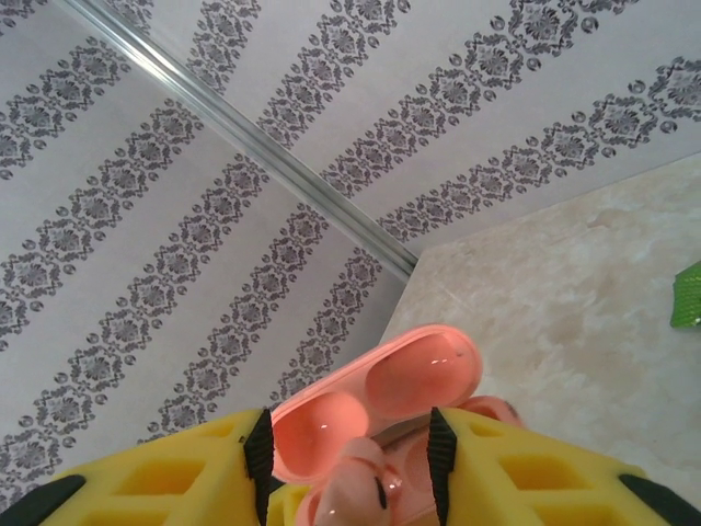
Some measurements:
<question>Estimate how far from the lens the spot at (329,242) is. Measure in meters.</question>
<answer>Around 0.785 m.</answer>
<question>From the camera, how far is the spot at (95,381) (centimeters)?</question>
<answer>It's roughly 57.1 cm from the lens.</answer>
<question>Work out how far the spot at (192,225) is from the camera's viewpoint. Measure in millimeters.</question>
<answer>Approximately 672 mm.</answer>
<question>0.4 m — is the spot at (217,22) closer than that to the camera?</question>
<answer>Nope</answer>
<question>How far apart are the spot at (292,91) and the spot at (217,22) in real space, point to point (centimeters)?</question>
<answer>I get 13.1 cm.</answer>
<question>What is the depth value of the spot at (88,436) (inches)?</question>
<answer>The depth is 21.9 in.</answer>
